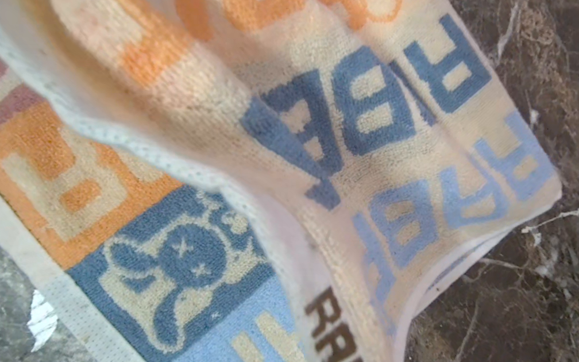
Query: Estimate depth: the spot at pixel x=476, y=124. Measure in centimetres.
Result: 20.6 centimeters.
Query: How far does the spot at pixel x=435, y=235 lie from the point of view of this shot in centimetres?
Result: I'd estimate 19.7 centimeters.
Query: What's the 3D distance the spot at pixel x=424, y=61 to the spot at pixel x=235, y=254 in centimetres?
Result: Approximately 13.9 centimeters.
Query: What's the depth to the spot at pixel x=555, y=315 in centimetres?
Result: Around 21.1 centimeters.
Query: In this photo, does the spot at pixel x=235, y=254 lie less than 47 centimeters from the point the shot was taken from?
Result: Yes
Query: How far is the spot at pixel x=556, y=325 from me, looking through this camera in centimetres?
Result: Approximately 21.0 centimeters.
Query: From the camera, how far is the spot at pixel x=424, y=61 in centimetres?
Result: Looks like 20.8 centimeters.
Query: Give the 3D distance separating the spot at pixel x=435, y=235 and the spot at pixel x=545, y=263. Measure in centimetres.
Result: 8.5 centimeters
